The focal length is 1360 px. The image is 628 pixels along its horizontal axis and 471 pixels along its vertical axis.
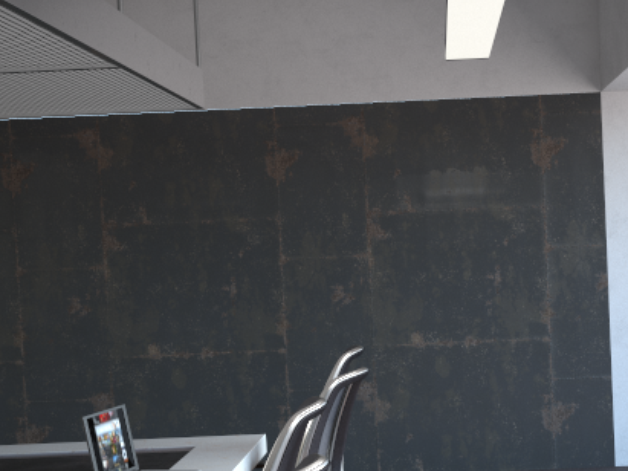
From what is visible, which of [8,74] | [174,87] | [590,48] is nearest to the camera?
[8,74]

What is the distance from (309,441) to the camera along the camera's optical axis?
4565mm

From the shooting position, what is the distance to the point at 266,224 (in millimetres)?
9267

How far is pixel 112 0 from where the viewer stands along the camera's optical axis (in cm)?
936

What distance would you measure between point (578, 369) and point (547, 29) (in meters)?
2.30

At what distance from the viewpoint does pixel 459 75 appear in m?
9.14

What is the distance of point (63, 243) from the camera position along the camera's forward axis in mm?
9395

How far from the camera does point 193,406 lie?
931cm

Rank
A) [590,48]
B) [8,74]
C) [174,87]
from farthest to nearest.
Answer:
[590,48] → [174,87] → [8,74]

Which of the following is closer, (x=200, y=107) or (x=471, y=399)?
(x=200, y=107)

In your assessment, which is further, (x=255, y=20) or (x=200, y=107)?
(x=255, y=20)

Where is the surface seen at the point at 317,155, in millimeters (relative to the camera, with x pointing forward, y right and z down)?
(9234, 26, -541)

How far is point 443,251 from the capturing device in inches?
360

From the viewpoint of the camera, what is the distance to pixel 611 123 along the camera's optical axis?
356 inches

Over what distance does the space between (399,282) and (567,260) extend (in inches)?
45.2

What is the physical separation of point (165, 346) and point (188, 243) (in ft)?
2.35

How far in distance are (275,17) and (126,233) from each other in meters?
1.78

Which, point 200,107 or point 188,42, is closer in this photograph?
point 200,107

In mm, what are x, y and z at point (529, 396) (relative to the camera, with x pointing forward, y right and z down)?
(9099, 1464, 1096)

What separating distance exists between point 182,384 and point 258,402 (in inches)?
21.1

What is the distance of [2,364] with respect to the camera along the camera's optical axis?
9.43 m

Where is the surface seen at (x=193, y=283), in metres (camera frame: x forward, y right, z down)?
(9.31, -0.82, 0.33)

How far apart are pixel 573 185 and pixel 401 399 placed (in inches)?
73.5
